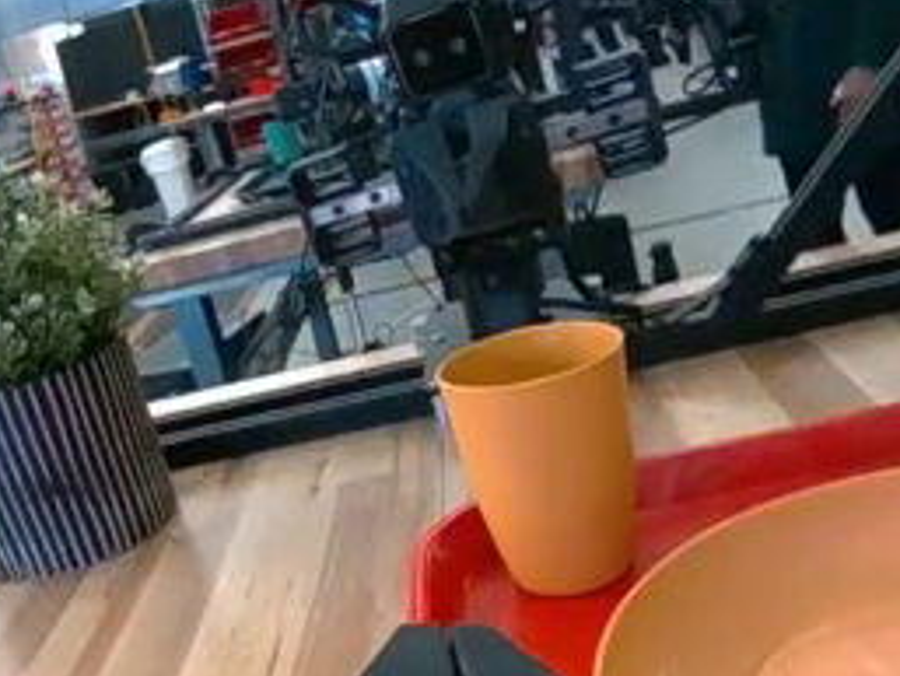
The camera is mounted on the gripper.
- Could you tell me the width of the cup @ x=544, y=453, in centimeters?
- 7.0 cm
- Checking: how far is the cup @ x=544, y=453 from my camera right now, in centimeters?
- 45.5 cm
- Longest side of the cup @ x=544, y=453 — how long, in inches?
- 4.6 in
